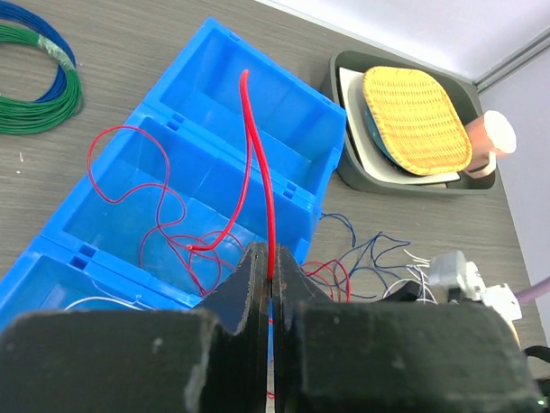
Need the farther of the surface at (x=430, y=200) and the surface at (x=545, y=32) from the camera.
Answer:
the surface at (x=545, y=32)
The surface at (x=367, y=119) — depth? No need to be exact.
Answer:
0.56 m
Say which is nearer to the lens: the surface at (x=428, y=191) or the surface at (x=92, y=220).
Answer:
the surface at (x=92, y=220)
what's the real distance the surface at (x=430, y=200) to the surface at (x=545, y=32)
No need to be exact.
Answer:
0.48 m
How far back from the lens is the surface at (x=172, y=232)? No need to be exact.
Answer:
0.42 m
